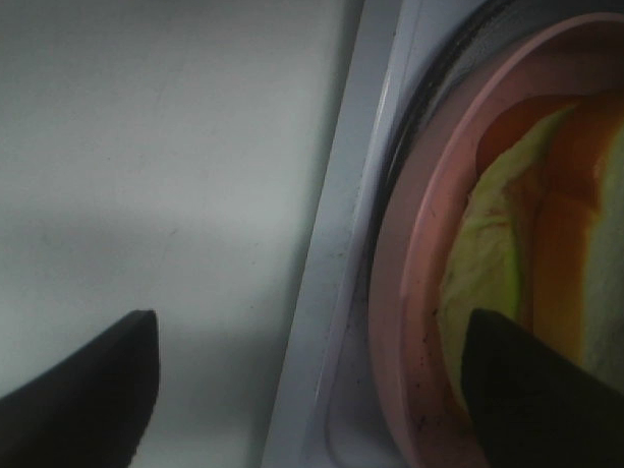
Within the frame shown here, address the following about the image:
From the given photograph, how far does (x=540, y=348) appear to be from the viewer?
10.0 cm

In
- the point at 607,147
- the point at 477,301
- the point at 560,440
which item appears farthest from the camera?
the point at 477,301

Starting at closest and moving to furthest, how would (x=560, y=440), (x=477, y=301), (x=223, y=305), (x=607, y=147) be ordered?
(x=560, y=440) → (x=607, y=147) → (x=477, y=301) → (x=223, y=305)

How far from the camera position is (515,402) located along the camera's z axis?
0.098 m

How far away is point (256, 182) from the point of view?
225 mm

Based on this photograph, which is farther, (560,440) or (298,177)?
(298,177)

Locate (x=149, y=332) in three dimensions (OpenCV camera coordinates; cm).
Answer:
(-3.5, 2.1, 11.2)

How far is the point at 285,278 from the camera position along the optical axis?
0.789 feet

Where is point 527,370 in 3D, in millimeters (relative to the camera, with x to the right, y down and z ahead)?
(39, 25, 93)

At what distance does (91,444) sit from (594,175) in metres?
0.172

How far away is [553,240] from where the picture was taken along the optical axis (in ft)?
0.624

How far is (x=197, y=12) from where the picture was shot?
201mm

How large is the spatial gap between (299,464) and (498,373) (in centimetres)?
12.6

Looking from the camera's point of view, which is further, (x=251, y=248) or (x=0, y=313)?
(x=251, y=248)

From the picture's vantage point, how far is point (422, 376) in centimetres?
20.5

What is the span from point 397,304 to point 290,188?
9.1 cm

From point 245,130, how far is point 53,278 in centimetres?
9.5

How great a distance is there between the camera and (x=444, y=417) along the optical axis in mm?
212

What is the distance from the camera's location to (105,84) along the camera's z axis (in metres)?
0.190

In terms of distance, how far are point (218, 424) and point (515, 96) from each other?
0.643 ft

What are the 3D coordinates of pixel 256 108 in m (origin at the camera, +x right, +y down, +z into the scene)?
(-0.024, -0.054, 0.218)

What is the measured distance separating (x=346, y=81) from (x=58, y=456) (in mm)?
199

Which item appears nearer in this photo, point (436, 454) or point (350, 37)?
point (436, 454)
